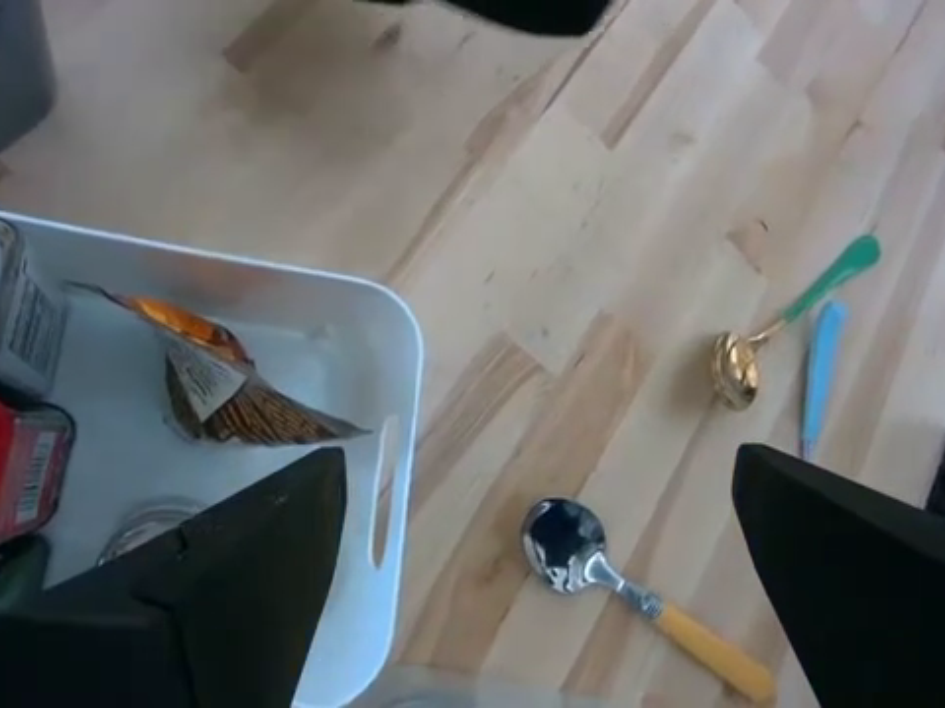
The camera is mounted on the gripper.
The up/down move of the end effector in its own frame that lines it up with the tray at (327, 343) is 3.5 centimetres down.
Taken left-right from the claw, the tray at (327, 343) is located 8.1 centimetres left.
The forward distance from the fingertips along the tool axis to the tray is 17.5 centimetres.
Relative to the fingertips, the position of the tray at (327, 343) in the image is higher.
